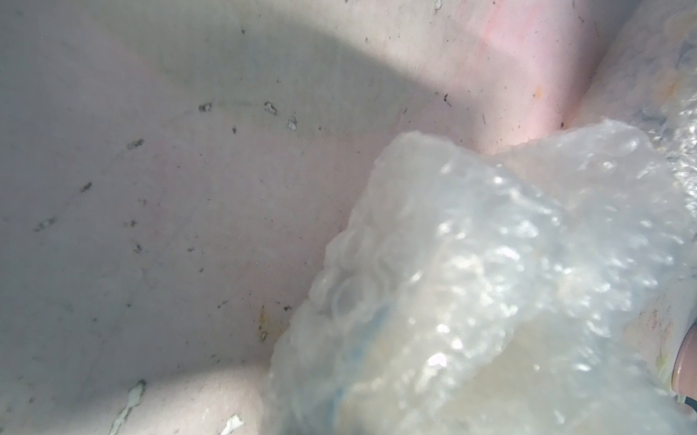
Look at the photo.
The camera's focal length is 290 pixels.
How far is the surface at (66, 346) from the surface at (225, 51)? Report lengths in centimetres. Format: JSON
Answer: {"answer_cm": 9.4}
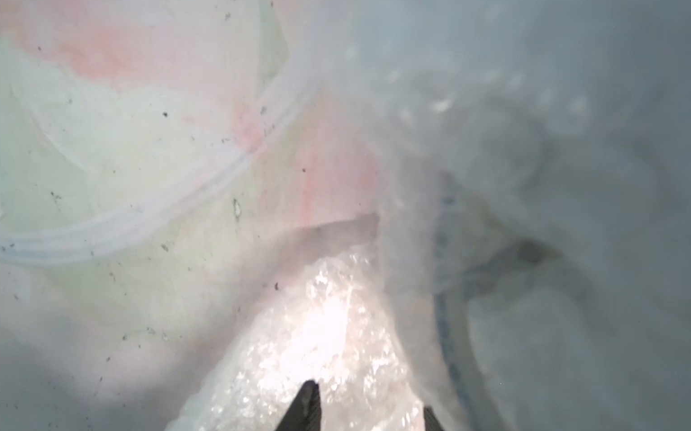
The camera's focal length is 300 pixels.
How far is the surface at (312, 12) from the surface at (159, 150)? Report lengths in centimetres. Format: JSON
Answer: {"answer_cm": 9.1}
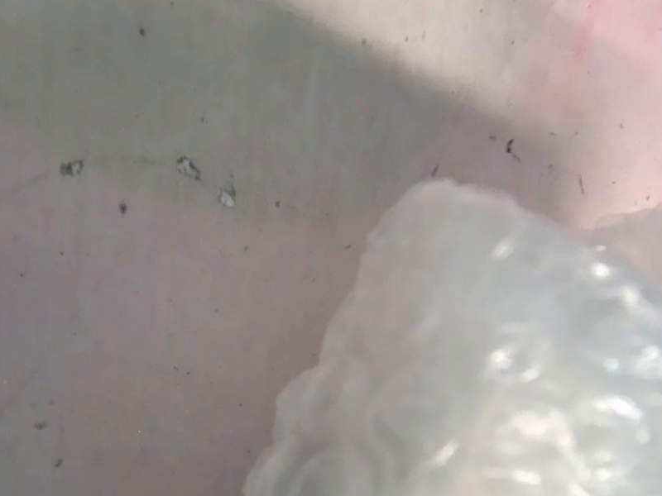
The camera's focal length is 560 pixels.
How far is the surface at (305, 331) from the surface at (371, 110)? Report lengths in centimetres. Format: JSON
Answer: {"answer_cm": 4.7}
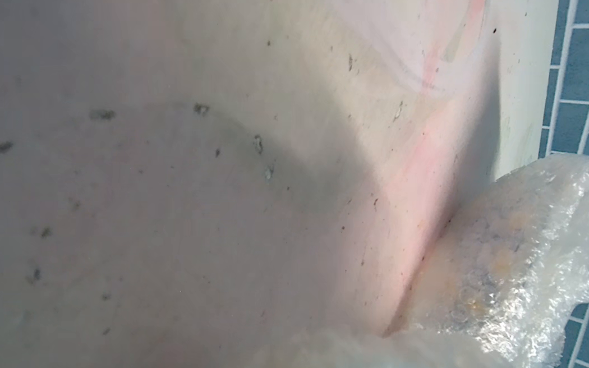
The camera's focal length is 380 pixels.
How far is the surface at (312, 235) from the surface at (520, 169)? Report lengths in centimetres. Format: JSON
Answer: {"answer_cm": 17.7}
